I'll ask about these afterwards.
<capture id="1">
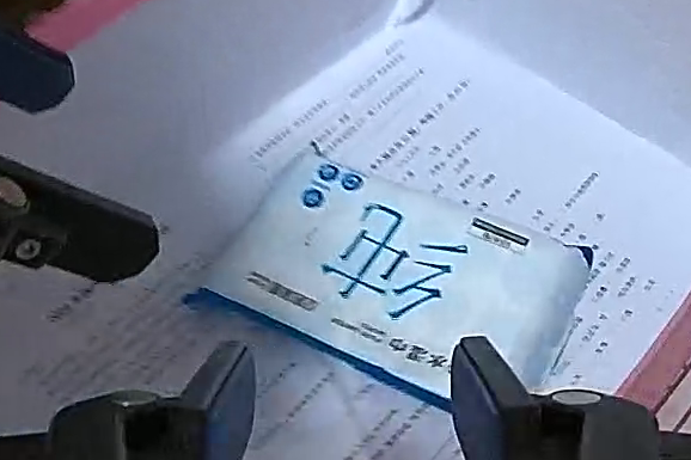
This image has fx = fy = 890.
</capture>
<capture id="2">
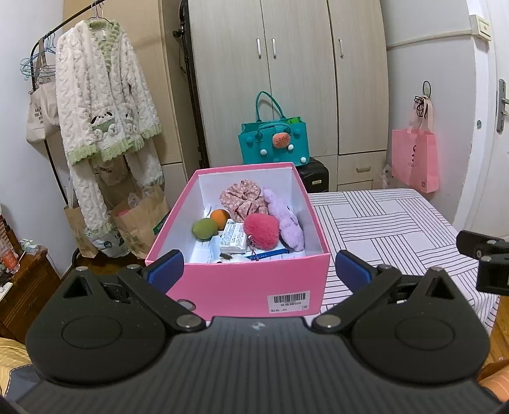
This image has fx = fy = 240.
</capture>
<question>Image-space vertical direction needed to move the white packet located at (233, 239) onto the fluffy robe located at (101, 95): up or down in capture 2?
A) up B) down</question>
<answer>A</answer>
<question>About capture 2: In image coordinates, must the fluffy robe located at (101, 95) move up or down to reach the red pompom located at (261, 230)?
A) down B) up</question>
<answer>A</answer>
